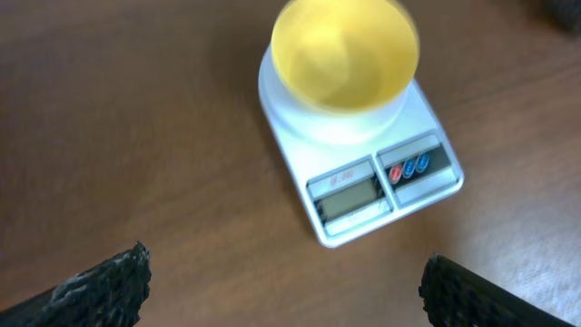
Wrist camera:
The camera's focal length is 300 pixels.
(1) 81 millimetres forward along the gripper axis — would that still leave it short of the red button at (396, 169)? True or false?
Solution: True
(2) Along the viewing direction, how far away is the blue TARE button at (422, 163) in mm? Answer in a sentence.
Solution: That's 280 millimetres.
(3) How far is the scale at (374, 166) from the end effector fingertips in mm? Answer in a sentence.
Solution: I estimate 200 millimetres.
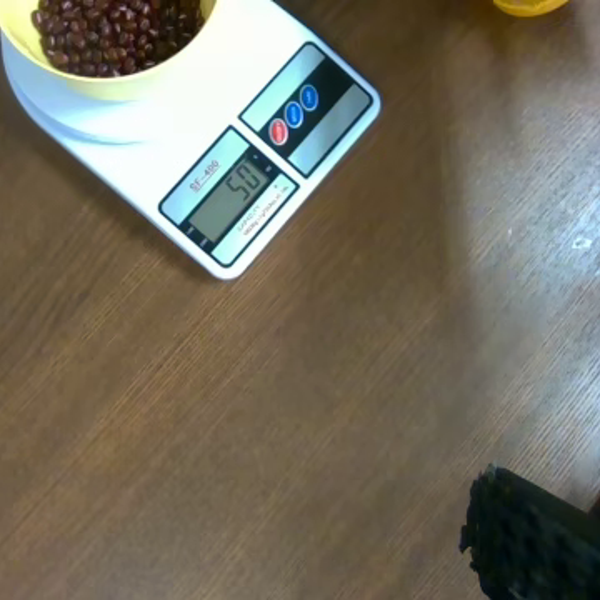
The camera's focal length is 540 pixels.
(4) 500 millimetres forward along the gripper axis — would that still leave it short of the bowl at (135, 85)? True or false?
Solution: False
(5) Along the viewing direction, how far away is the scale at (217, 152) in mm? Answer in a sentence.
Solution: That's 319 millimetres.
